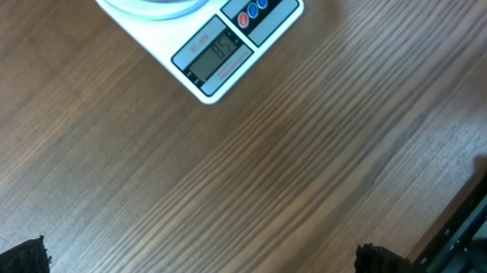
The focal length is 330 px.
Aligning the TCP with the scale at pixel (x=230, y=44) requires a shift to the right.
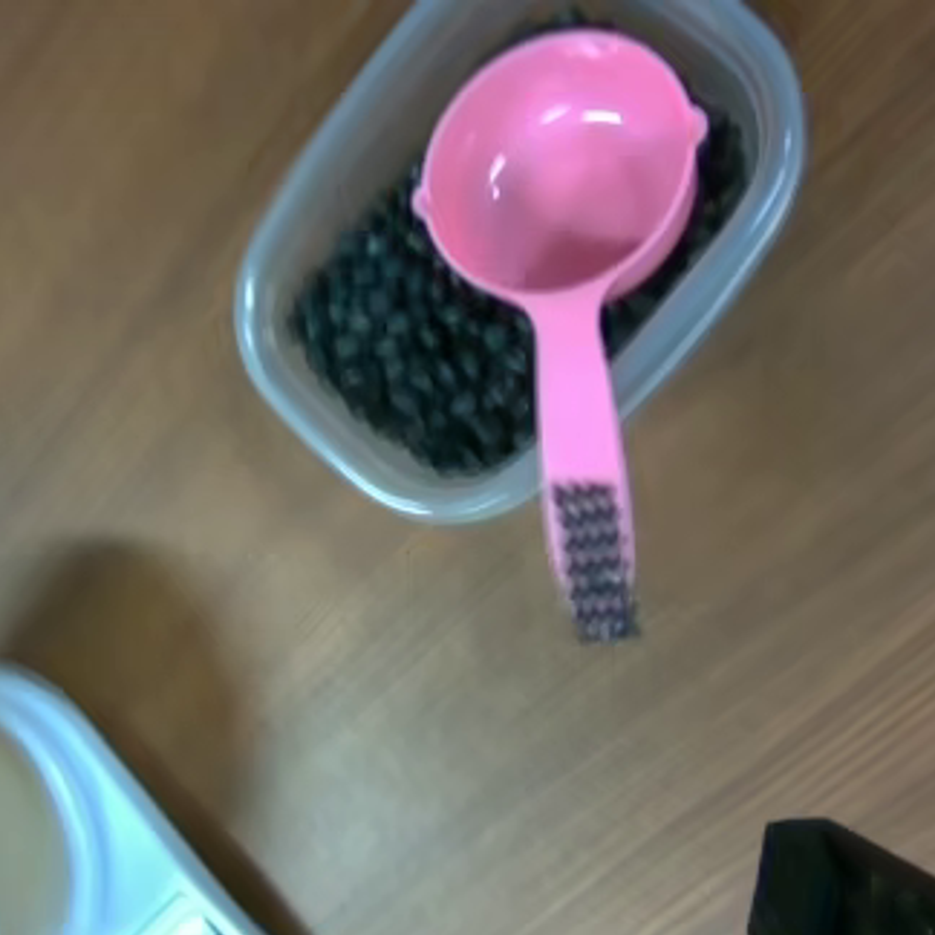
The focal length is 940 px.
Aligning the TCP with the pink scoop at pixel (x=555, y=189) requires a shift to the right.
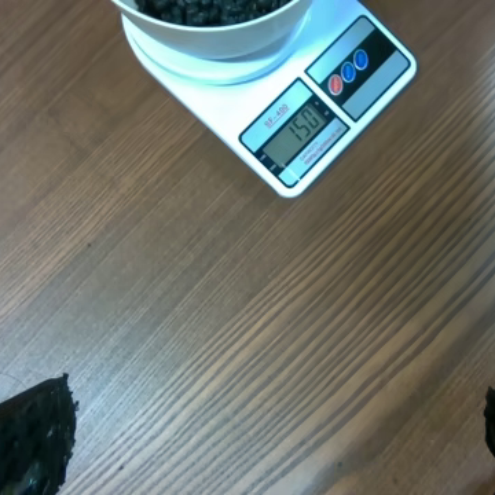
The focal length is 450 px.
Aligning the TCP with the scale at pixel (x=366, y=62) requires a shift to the right.
